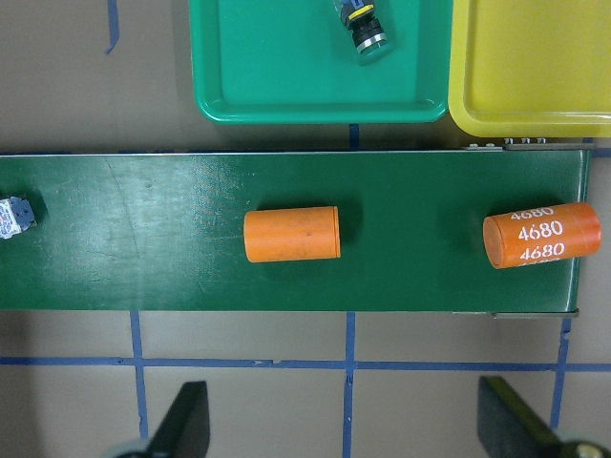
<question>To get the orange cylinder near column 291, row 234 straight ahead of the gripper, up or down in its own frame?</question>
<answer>The gripper should go up.</answer>
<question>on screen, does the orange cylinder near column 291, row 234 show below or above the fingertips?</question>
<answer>The orange cylinder near column 291, row 234 appears above the fingertips in the image.</answer>
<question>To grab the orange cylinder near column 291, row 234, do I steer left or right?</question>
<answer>That's left.</answer>
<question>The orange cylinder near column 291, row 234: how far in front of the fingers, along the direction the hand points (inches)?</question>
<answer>8.7 inches from the fingertips.</answer>
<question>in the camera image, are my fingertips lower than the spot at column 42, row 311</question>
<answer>Yes.</answer>
